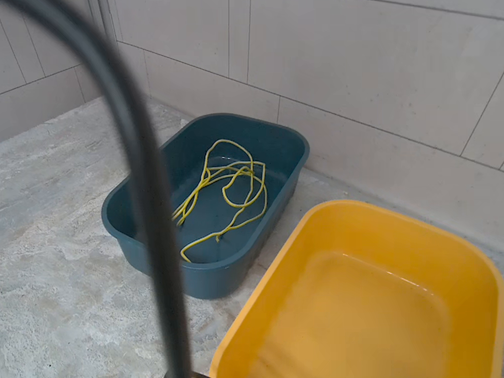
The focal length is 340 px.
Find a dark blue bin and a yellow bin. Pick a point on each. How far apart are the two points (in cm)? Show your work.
Dark blue bin: pixel (222, 281), depth ≈ 31.1 cm
Yellow bin: pixel (367, 353), depth ≈ 29.5 cm
Gap in the image plane ≈ 13.9 cm
Depth gap = 31.1 - 29.5 = 1.6 cm
Distance = √(gap in the image plane² + depth gap²) = √(13.9² + 1.6²) = 14.0 cm
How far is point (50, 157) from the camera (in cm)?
53.0
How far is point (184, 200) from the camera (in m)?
0.44
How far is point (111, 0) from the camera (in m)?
0.63
